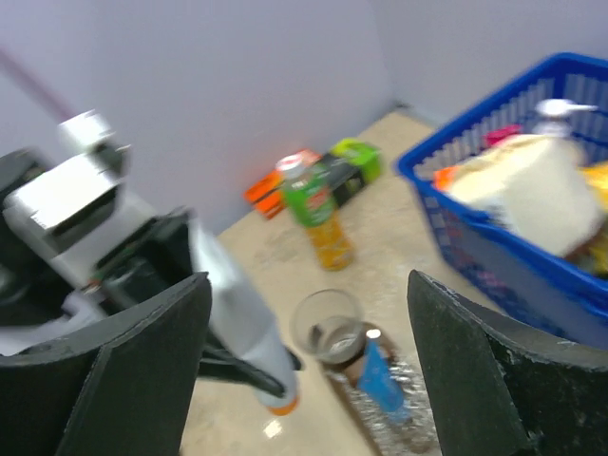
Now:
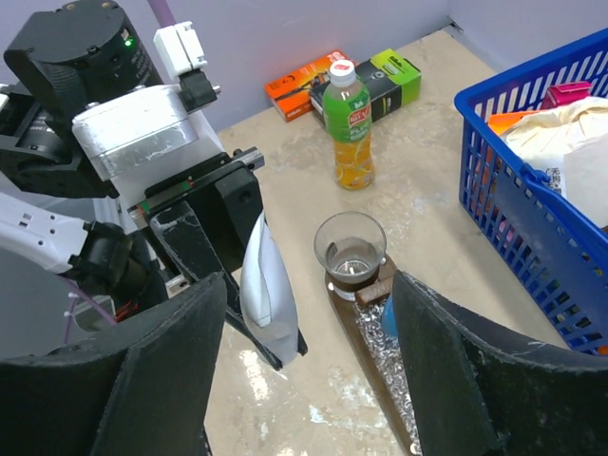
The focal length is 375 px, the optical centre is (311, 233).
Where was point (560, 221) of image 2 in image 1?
[519, 256]
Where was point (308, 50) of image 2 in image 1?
[276, 155]
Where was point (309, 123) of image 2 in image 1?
[288, 217]
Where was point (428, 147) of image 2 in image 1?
[401, 214]
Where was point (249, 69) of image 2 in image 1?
[226, 182]
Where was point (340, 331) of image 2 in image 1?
[346, 419]
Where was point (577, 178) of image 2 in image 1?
[521, 210]
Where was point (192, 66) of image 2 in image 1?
moved
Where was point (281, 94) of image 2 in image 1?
[259, 197]
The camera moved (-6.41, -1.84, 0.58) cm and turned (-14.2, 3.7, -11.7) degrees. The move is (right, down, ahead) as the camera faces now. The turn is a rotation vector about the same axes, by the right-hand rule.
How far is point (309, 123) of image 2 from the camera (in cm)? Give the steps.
Same point in image 1: (288, 217)
Lens distortion: small
Corrected for the turn = (288, 217) rotated by (14.2, -3.7, 11.7) degrees = (276, 114)
Disparity in x = 276 - 309 = -33 px
Pixels from centre = 276 - 311 = -35 px
Depth = (focal length * move right - pixels from centre * move ahead) / disparity = (375 * (-6.41) - (-35) * 0.58) / (-33) = (-2403.75 - (-20.3)) / (-33) = -2383.45 / (-33) = 72.2 cm
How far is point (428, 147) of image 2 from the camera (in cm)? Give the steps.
Same point in image 1: (401, 214)
Lens distortion: small
Corrected for the turn = (401, 214) rotated by (14.2, -3.7, 11.7) degrees = (390, 136)
Disparity in x = 390 - 428 = -38 px
Pixels from centre = 390 - 311 = 79 px
Depth = (focal length * move right - pixels from centre * move ahead) / disparity = (375 * (-6.41) - 79 * 0.58) / (-38) = (-2403.75 - 45.82) / (-38) = -2449.57 / (-38) = 64.5 cm
